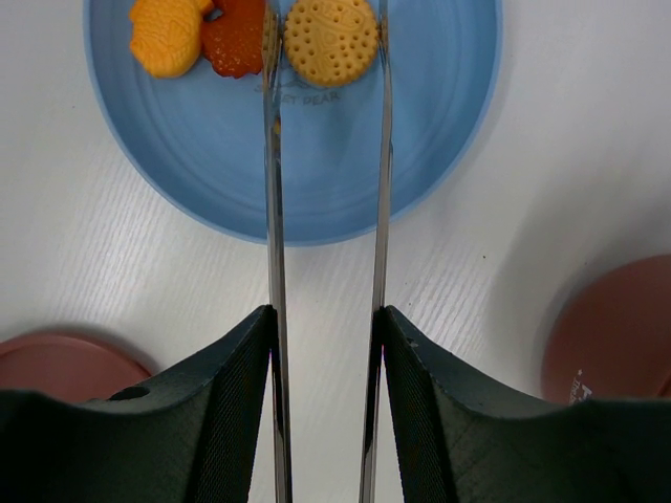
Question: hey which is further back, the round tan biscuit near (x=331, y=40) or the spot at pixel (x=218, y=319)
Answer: The spot at pixel (x=218, y=319).

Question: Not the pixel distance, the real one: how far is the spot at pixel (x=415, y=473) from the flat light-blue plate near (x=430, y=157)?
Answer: Around 16.3 cm, point to point.

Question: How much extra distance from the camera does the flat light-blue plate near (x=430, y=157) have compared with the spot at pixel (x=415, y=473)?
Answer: Approximately 12.3 cm.

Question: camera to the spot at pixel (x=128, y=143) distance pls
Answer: Depth: 20.2 cm.

